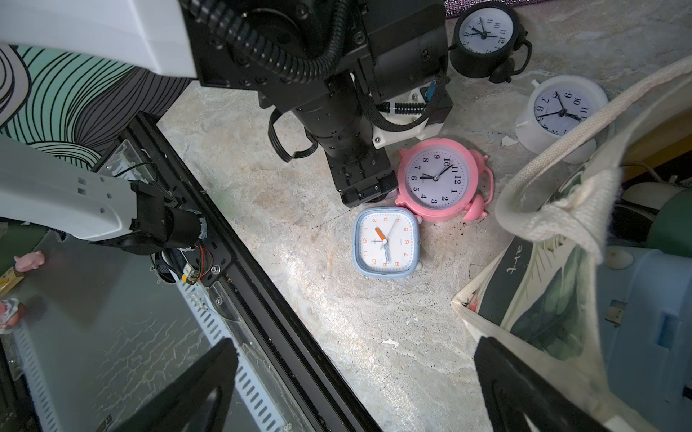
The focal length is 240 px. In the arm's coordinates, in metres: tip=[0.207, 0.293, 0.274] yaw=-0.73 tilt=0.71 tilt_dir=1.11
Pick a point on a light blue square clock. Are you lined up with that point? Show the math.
Light blue square clock: at (385, 228)
Spot straight below the gripper: (394, 292)
Gap right in the image ≈ -0.009 m
Gap up in the image ≈ 0.083 m
Image right, in the arm's axes = (cos(yaw), sin(yaw)) = (cos(-0.73), sin(-0.73)) = (0.745, -0.667)
Image up, in the arm's axes = (-sin(yaw), cos(yaw)) = (0.667, 0.745)
Move = gap right × image right + gap up × image up = -0.009 × (0.745, -0.667) + 0.083 × (0.667, 0.745) = (0.049, 0.068) m
Goal = tip + move = (0.207, 0.293) + (0.049, 0.068) = (0.256, 0.361) m
Length of the move = √(0.049² + 0.068²) = 0.084 m
Lined up (within 0.02 m)? 0.084 ≥ 0.02, so no
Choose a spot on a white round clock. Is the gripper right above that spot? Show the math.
White round clock: at (568, 98)
Spot straight below the gripper: (394, 292)
Gap right in the image ≈ 0.230 m
Gap up in the image ≈ 0.233 m
Image right, in the arm's axes = (cos(yaw), sin(yaw)) = (cos(-0.73), sin(-0.73)) = (0.745, -0.667)
Image up, in the arm's axes = (-sin(yaw), cos(yaw)) = (0.667, 0.745)
Move = gap right × image right + gap up × image up = 0.230 × (0.745, -0.667) + 0.233 × (0.667, 0.745) = (0.327, 0.020) m
Goal = tip + move = (0.207, 0.293) + (0.327, 0.020) = (0.534, 0.313) m
Length of the move = √(0.327² + 0.020²) = 0.328 m
Lined up (within 0.02 m)? 0.328 ≥ 0.02, so no
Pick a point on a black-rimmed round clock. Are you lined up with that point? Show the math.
Black-rimmed round clock: at (491, 33)
Spot straight below the gripper: (394, 292)
Gap right in the image ≈ 0.151 m
Gap up in the image ≈ 0.341 m
Image right, in the arm's axes = (cos(yaw), sin(yaw)) = (cos(-0.73), sin(-0.73)) = (0.745, -0.667)
Image up, in the arm's axes = (-sin(yaw), cos(yaw)) = (0.667, 0.745)
Move = gap right × image right + gap up × image up = 0.151 × (0.745, -0.667) + 0.341 × (0.667, 0.745) = (0.340, 0.153) m
Goal = tip + move = (0.207, 0.293) + (0.340, 0.153) = (0.547, 0.446) m
Length of the move = √(0.340² + 0.153²) = 0.373 m
Lined up (within 0.02 m)? 0.373 ≥ 0.02, so no
